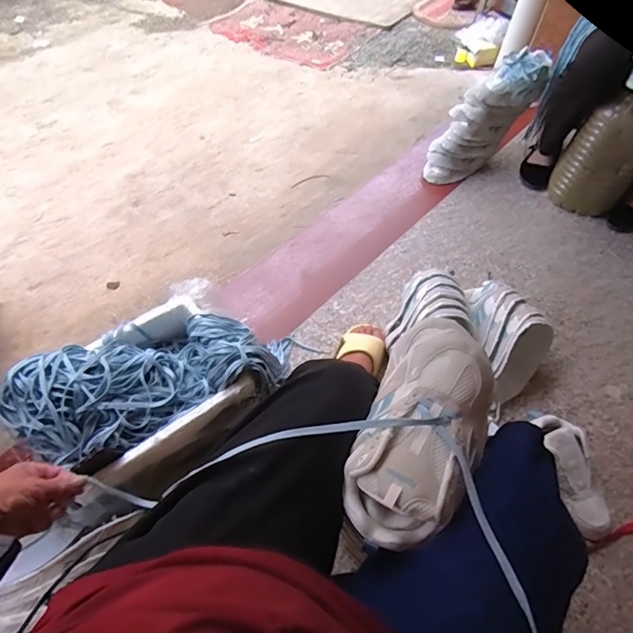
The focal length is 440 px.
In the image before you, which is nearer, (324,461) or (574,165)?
(324,461)

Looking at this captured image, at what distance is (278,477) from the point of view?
0.427m

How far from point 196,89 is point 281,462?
175.3cm

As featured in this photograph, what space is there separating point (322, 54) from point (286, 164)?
829mm

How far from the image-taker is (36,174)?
151.8cm

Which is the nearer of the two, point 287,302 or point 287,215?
point 287,302

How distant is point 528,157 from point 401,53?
2.987 ft

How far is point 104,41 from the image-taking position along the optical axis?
1.976 m

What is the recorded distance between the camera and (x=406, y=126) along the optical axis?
1.500 meters

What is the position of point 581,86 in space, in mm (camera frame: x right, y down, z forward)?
(646, -560, 1063)

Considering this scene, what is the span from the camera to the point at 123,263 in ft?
3.978

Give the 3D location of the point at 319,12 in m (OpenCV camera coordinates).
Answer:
(0.015, -1.414, 2.029)

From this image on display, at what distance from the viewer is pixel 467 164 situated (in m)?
1.311

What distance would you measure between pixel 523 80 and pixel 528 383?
0.800 meters

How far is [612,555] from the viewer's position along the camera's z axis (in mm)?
787

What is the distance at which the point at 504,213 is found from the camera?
1.250 m

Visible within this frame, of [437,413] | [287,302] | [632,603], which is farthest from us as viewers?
[287,302]

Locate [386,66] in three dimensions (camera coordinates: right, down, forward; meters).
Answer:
(0.297, -1.066, 1.857)

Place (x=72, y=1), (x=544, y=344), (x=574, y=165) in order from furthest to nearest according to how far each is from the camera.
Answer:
(x=72, y=1)
(x=574, y=165)
(x=544, y=344)

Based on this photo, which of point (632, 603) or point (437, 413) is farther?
point (632, 603)

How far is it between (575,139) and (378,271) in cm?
64.8

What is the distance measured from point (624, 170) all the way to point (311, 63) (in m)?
1.300

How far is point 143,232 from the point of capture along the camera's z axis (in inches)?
50.71
